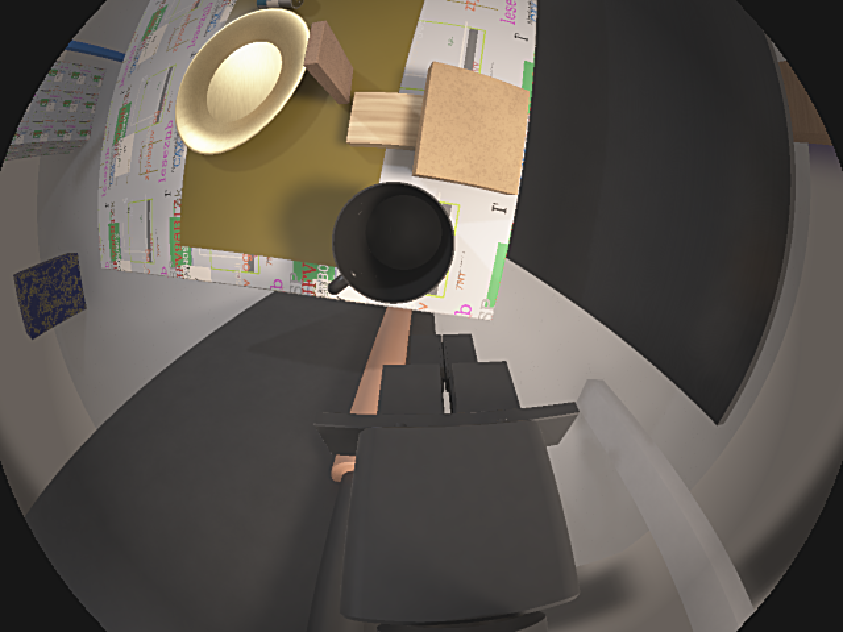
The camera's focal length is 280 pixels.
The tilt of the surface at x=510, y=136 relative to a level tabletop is 13 deg.
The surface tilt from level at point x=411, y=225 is 0 deg.
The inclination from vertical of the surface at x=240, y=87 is 90 deg.
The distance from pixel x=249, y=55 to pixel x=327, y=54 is 0.156m.
